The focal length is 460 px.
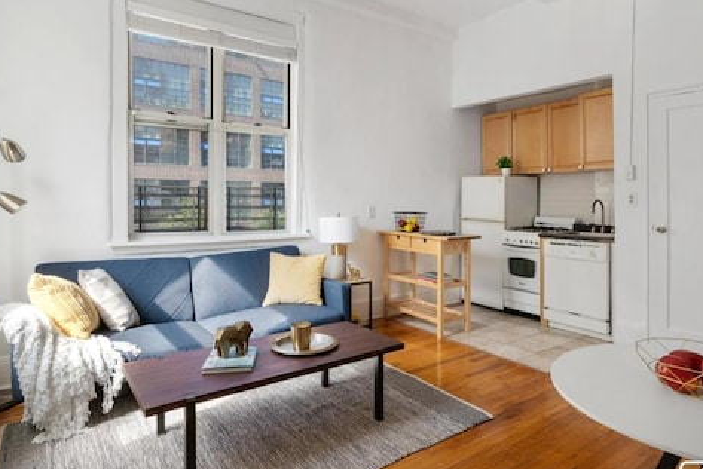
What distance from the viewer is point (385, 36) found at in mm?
4663

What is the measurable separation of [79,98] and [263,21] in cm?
158

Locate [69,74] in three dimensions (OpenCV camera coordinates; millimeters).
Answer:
(-1867, -1066, 3225)

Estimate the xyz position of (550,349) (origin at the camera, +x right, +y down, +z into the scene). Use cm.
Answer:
(161, 93, 360)

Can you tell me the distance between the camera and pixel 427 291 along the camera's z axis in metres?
5.02

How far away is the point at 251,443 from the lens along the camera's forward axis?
2310 mm

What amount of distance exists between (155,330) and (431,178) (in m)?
3.24

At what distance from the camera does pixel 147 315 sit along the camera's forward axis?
3.23 meters

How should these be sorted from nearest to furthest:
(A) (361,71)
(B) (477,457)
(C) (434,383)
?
1. (B) (477,457)
2. (C) (434,383)
3. (A) (361,71)

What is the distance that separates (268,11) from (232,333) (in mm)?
2918

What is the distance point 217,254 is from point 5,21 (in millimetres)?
1954

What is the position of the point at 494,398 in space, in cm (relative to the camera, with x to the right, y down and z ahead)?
(87, 100, 273)

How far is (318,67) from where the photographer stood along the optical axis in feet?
14.0

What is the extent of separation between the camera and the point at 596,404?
109 centimetres

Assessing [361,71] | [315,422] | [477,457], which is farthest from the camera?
[361,71]

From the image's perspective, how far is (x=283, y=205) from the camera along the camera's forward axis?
14.1 feet

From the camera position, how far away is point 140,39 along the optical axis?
141 inches

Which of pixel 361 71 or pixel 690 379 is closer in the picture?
pixel 690 379

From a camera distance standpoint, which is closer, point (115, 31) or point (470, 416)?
point (470, 416)

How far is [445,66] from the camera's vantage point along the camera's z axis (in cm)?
514

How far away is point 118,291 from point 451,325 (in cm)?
280

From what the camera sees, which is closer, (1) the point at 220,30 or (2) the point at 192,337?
(2) the point at 192,337

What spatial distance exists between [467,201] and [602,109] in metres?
1.67
